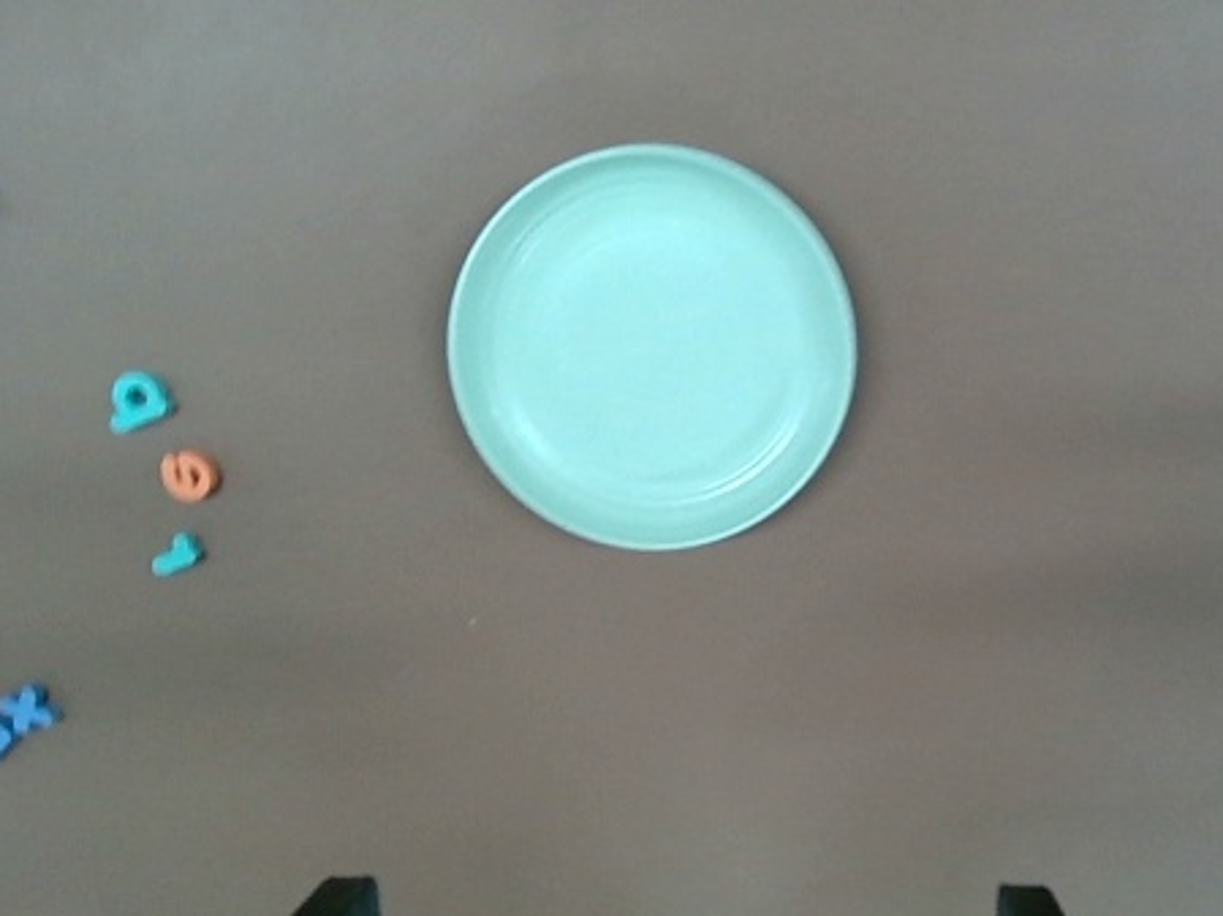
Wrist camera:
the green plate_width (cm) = 19.8
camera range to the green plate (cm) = 53.0
